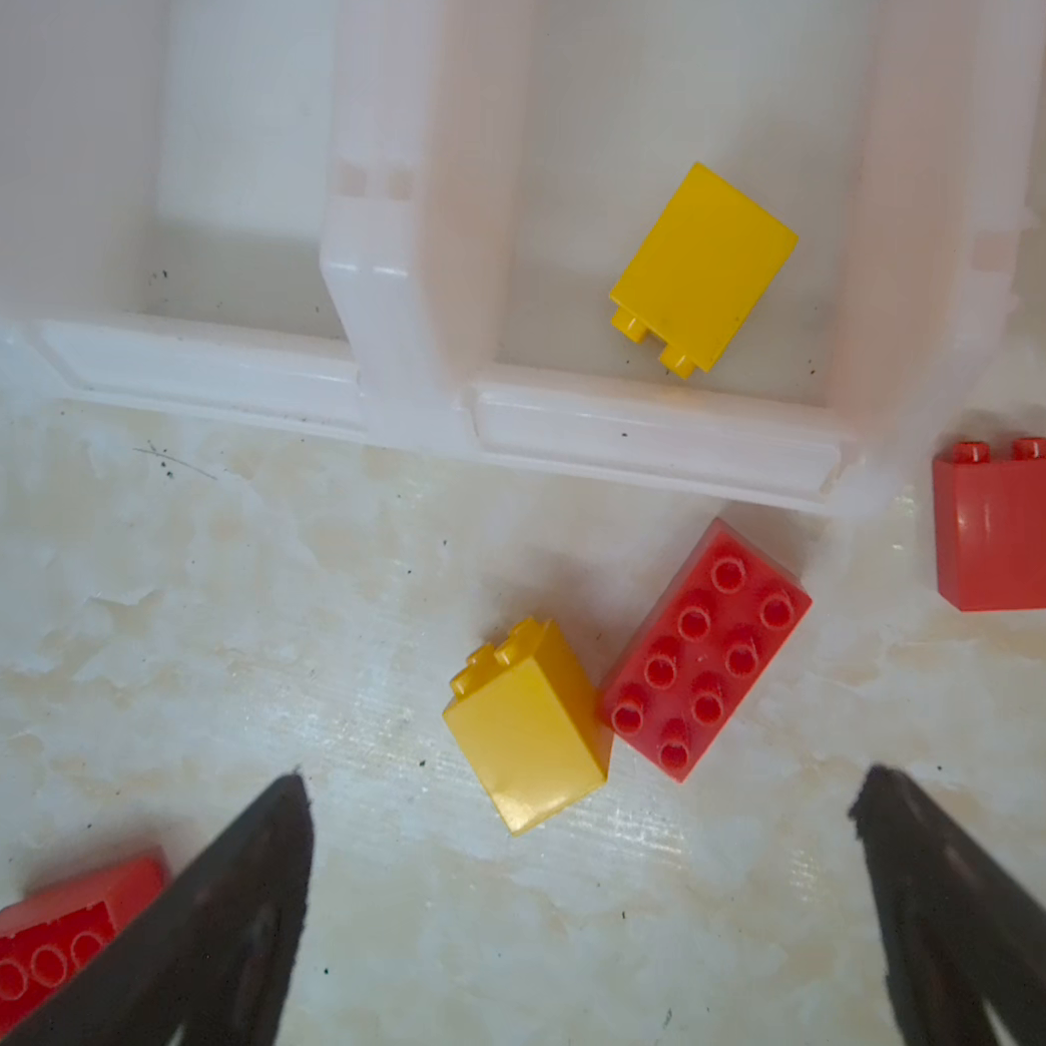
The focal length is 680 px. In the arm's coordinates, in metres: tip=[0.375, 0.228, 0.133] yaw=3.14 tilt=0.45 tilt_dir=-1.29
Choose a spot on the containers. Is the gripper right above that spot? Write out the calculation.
Containers: pixel (418, 165)
Spot straight below the gripper: (626, 582)
Gap right in the image: about -0.036 m
Gap up in the image: about 0.097 m
Image right, in the arm's axes = (cos(yaw), sin(yaw)) = (cos(3.14), sin(3.14)) = (-1.000, 0.002)
Image up, in the arm's axes = (-sin(yaw), cos(yaw)) = (-0.002, -1.000)
Move = gap right * image right + gap up * image up = -0.036 * (-1.000, 0.002) + 0.097 * (-0.002, -1.000) = (0.036, -0.097) m
New position = tip + move = (0.375, 0.228) + (0.036, -0.097) = (0.411, 0.131) m
Length of the move = sqrt(0.036^2 + (-0.097)^2) = 0.103 m
Lined up (within 0.02 m)? 0.103 >= 0.02, so no
